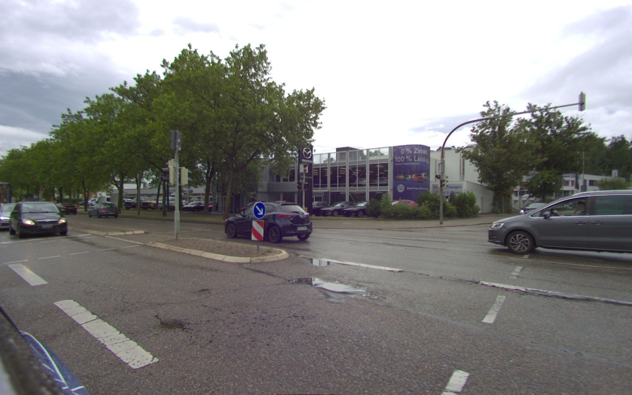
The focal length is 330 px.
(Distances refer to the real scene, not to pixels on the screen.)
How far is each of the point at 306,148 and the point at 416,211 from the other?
9671 mm

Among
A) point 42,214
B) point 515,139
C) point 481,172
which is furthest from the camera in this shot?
point 481,172

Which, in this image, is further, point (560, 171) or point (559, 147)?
point (560, 171)

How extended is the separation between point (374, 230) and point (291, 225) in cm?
887

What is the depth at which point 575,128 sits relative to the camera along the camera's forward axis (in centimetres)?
3727

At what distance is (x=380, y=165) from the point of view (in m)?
35.6

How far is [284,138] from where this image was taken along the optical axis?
75.0ft

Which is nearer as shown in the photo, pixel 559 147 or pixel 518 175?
pixel 518 175

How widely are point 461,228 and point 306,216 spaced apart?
1198 cm

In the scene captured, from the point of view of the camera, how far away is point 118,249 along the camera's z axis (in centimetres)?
1012

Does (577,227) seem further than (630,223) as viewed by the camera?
Yes

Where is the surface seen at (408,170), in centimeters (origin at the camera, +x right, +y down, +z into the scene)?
(913, -236, 3097)

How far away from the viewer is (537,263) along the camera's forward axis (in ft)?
29.0

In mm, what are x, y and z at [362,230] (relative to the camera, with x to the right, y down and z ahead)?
(3021, 1934, 19156)

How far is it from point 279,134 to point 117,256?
46.0 ft

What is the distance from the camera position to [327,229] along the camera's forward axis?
37.2 ft

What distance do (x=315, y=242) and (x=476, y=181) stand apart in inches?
1409

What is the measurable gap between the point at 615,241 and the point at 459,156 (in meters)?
37.2

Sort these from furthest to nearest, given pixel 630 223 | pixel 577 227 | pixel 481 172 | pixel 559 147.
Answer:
pixel 559 147 → pixel 481 172 → pixel 577 227 → pixel 630 223

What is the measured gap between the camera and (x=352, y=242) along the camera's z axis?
39.9 feet

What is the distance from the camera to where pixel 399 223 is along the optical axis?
21382 mm

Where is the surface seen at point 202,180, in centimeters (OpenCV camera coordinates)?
(-1136, -162, 3442)

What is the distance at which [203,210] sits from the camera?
122ft
